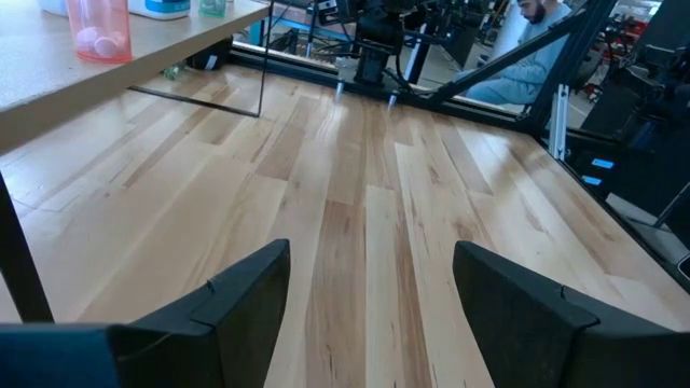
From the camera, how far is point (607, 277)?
0.367m.
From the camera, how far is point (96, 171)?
0.324m.
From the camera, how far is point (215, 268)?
0.264m.
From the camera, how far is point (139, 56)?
0.176m.
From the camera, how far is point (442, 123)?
0.670m.
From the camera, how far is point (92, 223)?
0.272m.
